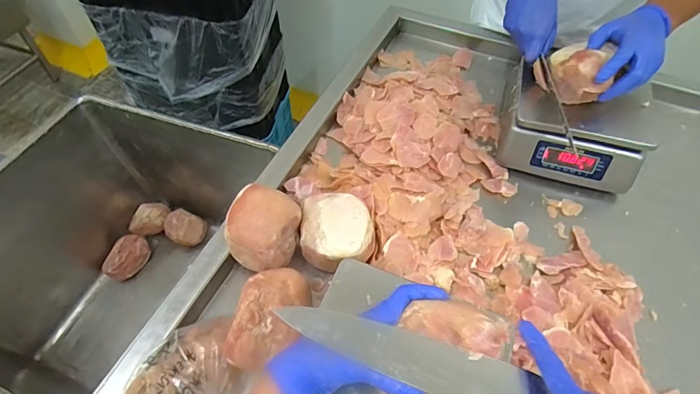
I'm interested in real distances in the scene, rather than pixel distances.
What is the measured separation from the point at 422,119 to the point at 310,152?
0.213m

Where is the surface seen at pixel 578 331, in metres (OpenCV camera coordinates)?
(0.318, 0.187, 0.555)

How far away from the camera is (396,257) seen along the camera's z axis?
621mm

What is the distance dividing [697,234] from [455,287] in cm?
47.6

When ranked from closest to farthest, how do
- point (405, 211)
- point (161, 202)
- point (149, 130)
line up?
1. point (405, 211)
2. point (149, 130)
3. point (161, 202)

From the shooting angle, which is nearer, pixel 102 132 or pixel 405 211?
pixel 405 211

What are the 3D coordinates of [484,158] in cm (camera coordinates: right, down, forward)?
(25.8, -7.4, 76.8)

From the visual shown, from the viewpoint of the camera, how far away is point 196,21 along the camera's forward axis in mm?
1150

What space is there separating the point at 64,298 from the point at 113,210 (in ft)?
0.971

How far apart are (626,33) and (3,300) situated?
59.73 inches

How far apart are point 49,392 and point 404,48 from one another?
1348mm

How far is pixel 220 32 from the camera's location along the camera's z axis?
118.4 cm

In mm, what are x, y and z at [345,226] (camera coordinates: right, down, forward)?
(-7, 43, 588)

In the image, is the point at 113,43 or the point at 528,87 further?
the point at 113,43

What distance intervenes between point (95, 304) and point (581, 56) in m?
1.415

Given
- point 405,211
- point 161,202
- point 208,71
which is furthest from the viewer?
point 161,202

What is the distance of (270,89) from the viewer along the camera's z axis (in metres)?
1.472

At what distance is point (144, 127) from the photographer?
112.0cm

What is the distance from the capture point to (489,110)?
0.834 meters

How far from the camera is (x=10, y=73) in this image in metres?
2.130

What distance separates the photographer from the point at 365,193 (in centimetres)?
65.9

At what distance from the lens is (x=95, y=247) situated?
4.178 ft

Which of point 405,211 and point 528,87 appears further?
point 528,87
